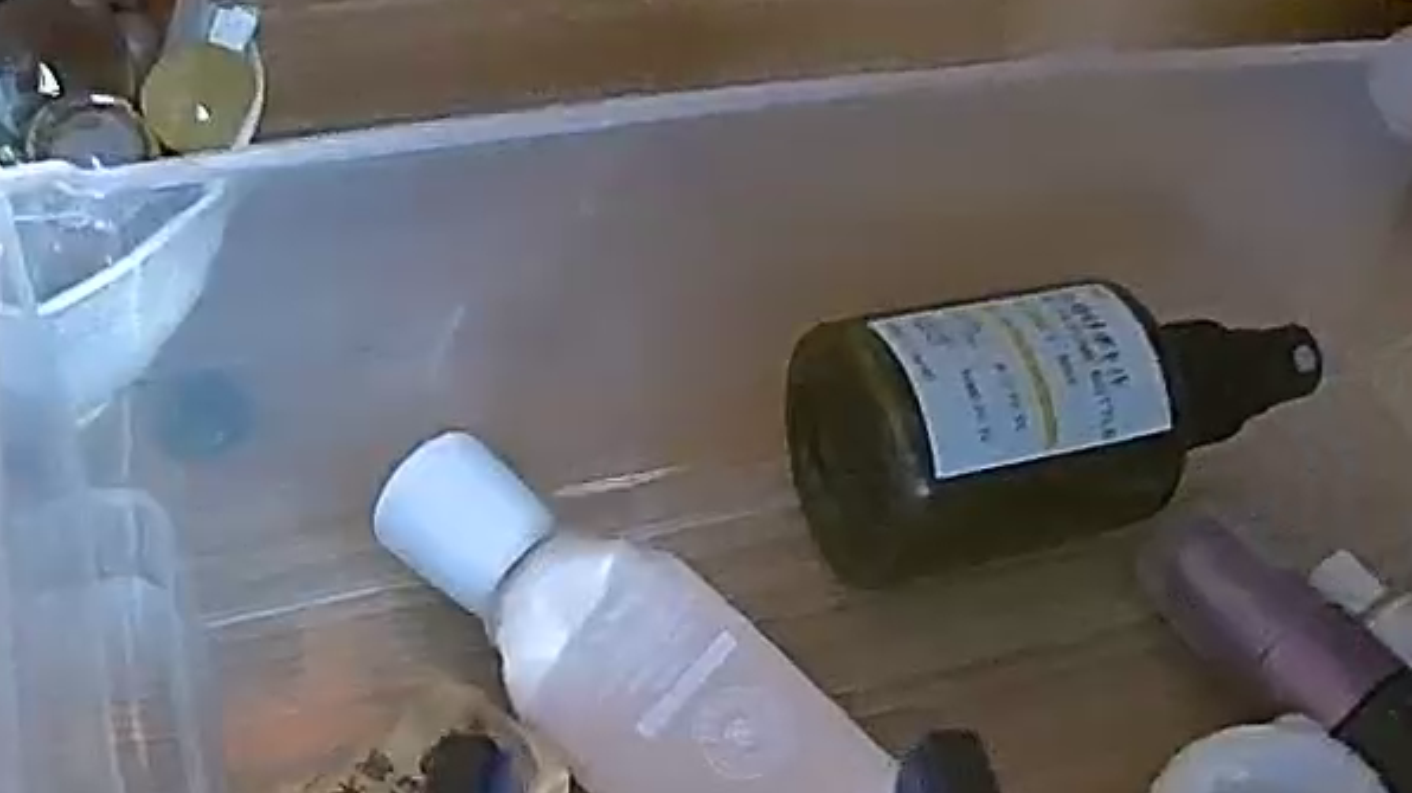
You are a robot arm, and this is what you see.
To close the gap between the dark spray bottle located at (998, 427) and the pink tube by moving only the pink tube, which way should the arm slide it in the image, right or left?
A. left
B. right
B. right
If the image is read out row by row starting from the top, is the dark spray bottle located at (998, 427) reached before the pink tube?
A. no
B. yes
B. yes
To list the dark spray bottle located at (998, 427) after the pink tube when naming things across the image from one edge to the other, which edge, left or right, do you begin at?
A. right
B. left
B. left
